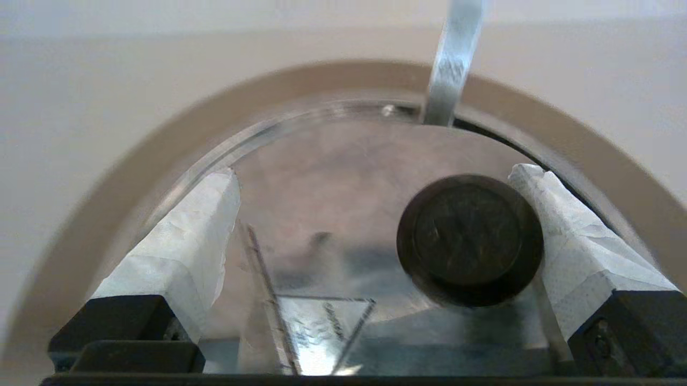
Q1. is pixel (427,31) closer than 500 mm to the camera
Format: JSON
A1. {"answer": true}

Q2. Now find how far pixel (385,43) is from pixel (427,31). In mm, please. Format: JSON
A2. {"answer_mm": 37}

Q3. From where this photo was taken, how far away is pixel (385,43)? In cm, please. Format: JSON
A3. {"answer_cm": 25.9}

